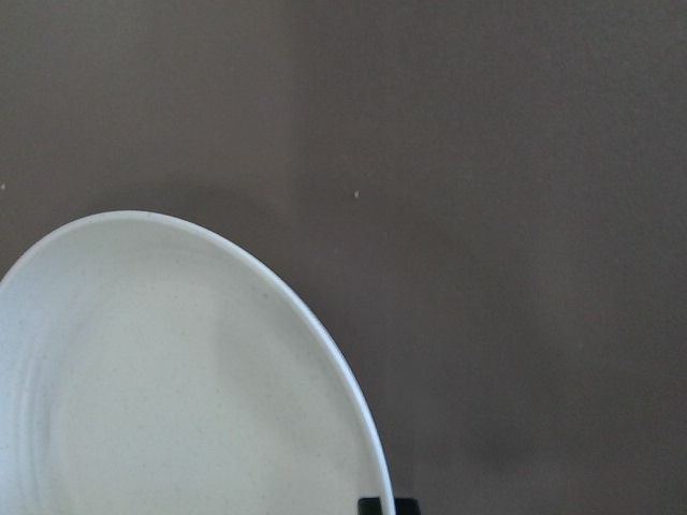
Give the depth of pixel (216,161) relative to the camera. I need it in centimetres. 19.9
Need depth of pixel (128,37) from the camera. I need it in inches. 8.4
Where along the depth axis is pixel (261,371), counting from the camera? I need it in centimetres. 18.1
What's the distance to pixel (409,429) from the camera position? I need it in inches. 6.8
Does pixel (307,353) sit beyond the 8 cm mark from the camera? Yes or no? yes
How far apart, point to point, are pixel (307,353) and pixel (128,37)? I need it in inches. 6.2
